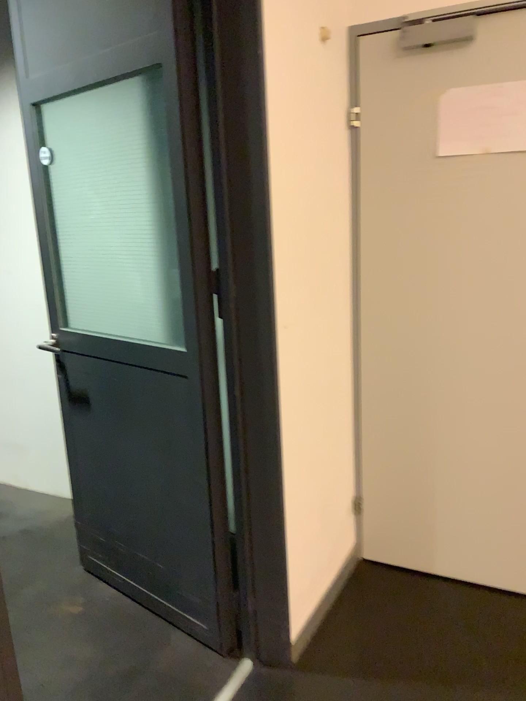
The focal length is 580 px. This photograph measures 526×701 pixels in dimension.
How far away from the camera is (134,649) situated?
1.98 m

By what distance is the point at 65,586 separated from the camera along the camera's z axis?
2.34m

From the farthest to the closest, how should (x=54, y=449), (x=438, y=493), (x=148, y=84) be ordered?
(x=54, y=449), (x=438, y=493), (x=148, y=84)

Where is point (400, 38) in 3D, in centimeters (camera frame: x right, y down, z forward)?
(45, -103, 193)

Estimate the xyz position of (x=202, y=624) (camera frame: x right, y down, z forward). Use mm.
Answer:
(-210, 946, 1999)

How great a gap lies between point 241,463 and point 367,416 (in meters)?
0.72

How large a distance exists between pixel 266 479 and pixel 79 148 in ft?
4.03

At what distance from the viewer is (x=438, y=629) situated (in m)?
2.02

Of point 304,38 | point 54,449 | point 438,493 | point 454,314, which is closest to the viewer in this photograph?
point 304,38

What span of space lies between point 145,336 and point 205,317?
0.27 metres

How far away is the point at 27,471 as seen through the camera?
324 centimetres

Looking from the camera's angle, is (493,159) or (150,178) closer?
(150,178)

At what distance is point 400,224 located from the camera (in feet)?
6.85

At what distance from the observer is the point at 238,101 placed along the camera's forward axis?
152 cm

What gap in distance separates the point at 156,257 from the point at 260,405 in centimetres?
54

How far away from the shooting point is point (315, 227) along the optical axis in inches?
76.3

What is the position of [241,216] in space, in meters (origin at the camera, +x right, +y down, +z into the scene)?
(-0.06, -0.36, 1.59)

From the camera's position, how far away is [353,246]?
219 cm

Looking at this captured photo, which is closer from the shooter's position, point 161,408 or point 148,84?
point 148,84

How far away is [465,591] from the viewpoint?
2.22m

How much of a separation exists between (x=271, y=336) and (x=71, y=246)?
879 mm

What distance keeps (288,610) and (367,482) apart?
0.67m

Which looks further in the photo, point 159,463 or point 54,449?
point 54,449
